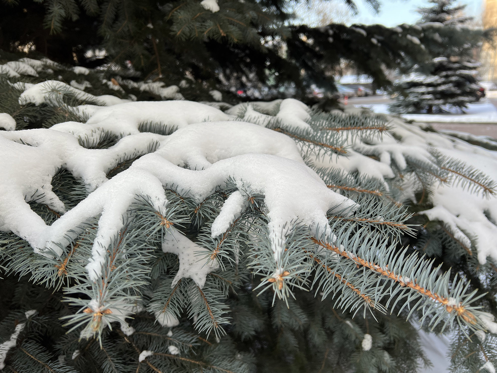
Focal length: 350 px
The brown branch twig seen at [400, 280] is how far from the camera? Round it.
Answer: 33 centimetres
